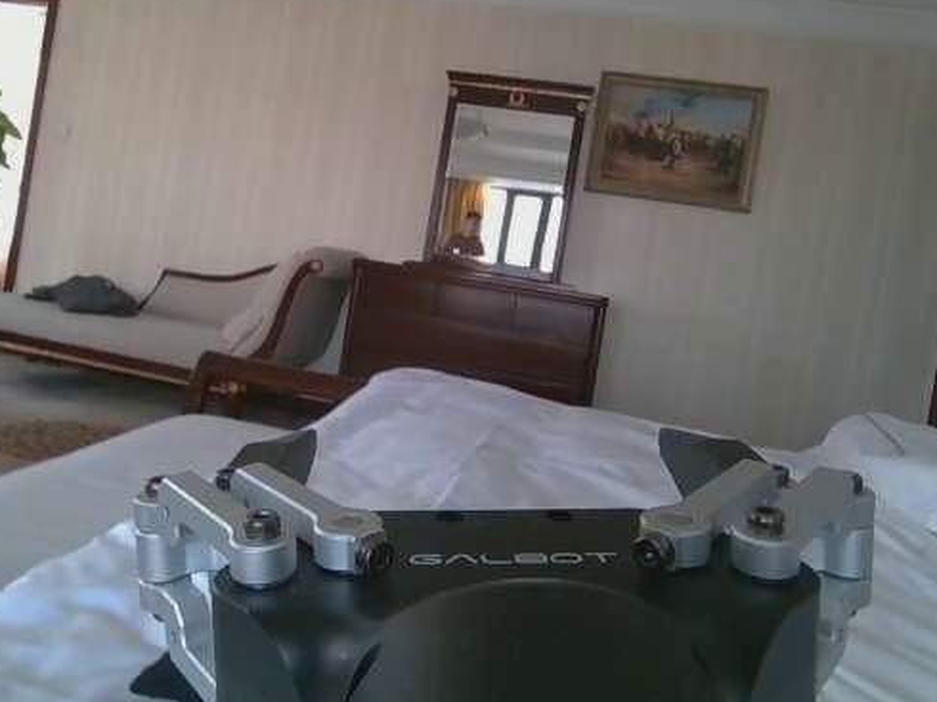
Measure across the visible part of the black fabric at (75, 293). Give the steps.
Actual size ≈ 51.9 cm
Edge pixels: (33, 290), (134, 298)
Apparent size = √((134 − 33)² + (298 − 290)²) = 101 px
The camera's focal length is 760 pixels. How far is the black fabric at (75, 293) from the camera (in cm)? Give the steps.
Depth = focal length × actual size / apparent size = 760 × 51.9 / 101 = 390.5 cm
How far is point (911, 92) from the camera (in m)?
3.468
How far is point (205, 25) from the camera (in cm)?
405.3
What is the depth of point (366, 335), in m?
3.425
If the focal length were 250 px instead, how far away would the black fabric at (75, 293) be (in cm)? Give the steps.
Depth = focal length × actual size / apparent size = 250 × 51.9 / 101 = 128.5 cm
